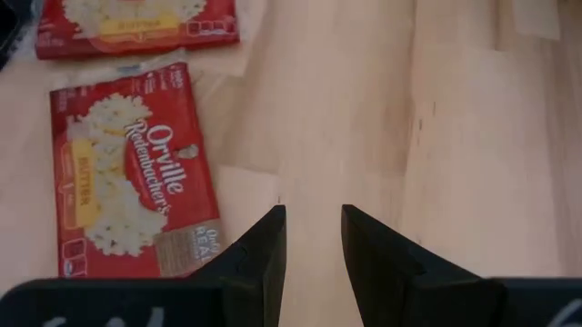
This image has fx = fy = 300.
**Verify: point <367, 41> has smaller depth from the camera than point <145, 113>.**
No.

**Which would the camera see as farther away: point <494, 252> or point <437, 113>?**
Point <437, 113> lies farther out.

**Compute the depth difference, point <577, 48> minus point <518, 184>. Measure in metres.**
Something like 0.047 metres.

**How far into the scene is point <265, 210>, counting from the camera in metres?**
Somewhere near 0.206 metres.

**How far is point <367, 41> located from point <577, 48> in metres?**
I'd say 0.191 metres.

